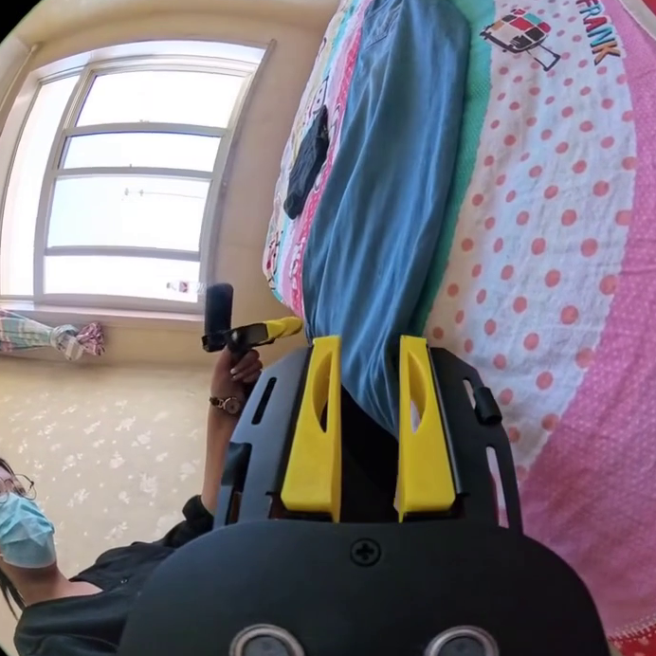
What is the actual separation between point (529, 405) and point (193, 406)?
1376mm

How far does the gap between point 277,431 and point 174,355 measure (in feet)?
5.559

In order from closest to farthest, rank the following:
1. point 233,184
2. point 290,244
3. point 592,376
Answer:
point 592,376
point 290,244
point 233,184

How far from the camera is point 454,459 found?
0.061m

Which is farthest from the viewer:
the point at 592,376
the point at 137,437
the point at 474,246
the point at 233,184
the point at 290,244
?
the point at 233,184

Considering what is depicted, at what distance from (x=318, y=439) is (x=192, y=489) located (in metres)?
0.960

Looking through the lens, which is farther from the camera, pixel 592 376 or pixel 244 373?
pixel 244 373

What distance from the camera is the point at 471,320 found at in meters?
0.133

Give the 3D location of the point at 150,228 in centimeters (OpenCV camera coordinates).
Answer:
(-110.7, -61.4, 139.7)

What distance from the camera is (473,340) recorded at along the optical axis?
130 mm

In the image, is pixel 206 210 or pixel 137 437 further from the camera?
pixel 206 210

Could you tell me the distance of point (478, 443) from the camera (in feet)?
0.211

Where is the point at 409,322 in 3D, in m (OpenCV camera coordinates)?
(0.057, -0.004, 0.179)

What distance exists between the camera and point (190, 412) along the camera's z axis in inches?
44.66

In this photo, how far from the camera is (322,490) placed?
59mm

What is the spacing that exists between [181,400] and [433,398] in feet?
4.639

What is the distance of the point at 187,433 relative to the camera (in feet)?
3.286

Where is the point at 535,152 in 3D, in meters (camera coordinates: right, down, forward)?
(0.108, -0.101, 0.098)

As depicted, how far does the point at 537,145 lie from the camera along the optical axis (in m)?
0.096

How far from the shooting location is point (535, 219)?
0.097 m

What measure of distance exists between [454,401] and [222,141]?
72.05 inches

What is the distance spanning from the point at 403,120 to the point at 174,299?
5.384ft

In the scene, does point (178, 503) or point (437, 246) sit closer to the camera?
point (437, 246)
